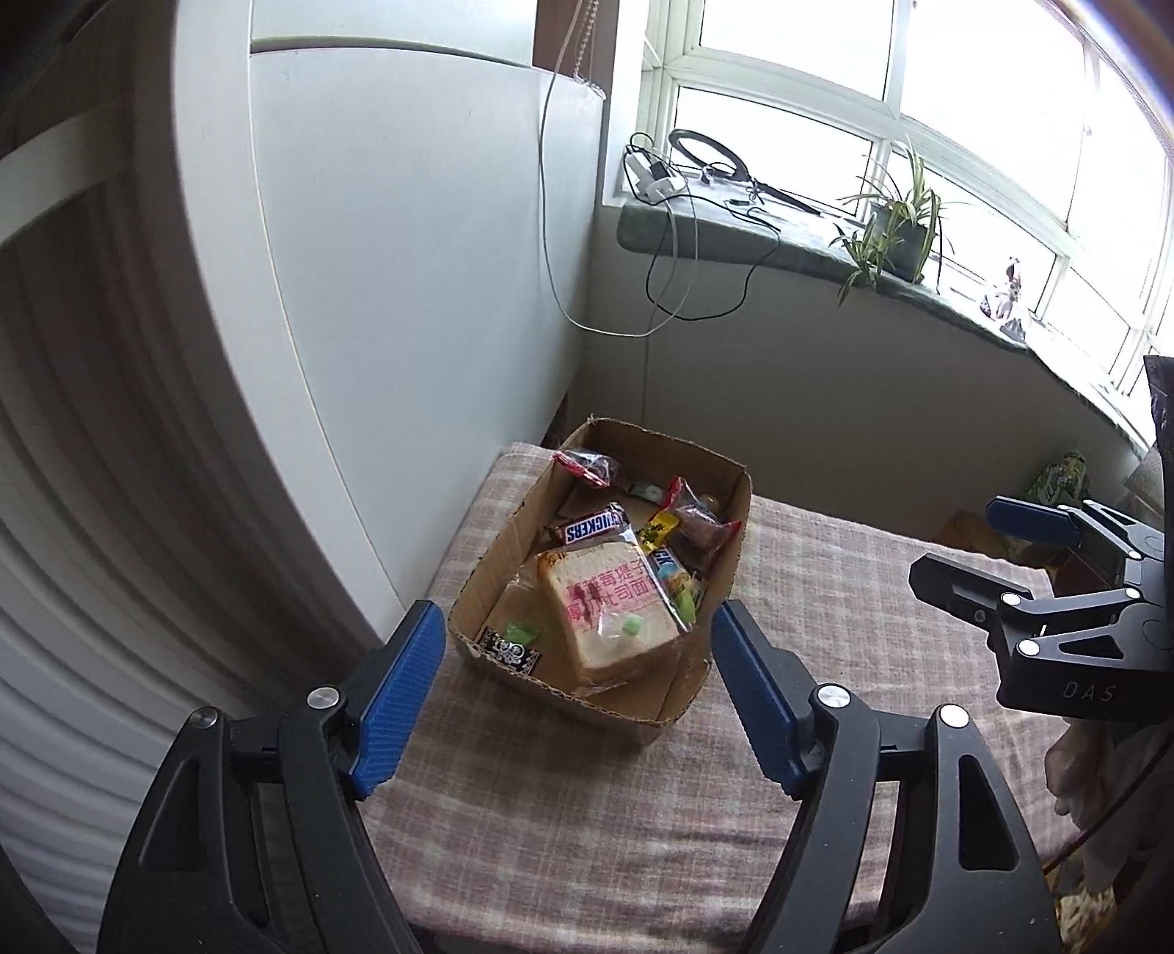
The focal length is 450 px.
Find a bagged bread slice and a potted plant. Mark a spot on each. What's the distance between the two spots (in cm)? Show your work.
Bagged bread slice: at (621, 630), depth ~ 30.2 cm
Potted plant: at (902, 227), depth ~ 50.8 cm
Gap in the image plane ~ 73.5 cm
Depth gap = 50.8 - 30.2 = 20.6 cm
Total distance = sqrt(gap in the image plane**2 + depth gap**2) = sqrt(73.5**2 + 20.6**2) = 76.3 cm
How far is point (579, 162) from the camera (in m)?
0.489
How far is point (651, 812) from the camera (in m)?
0.250
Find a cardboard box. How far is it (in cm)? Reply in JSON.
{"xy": [654, 700], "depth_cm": 30.7}
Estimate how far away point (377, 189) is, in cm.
18.2
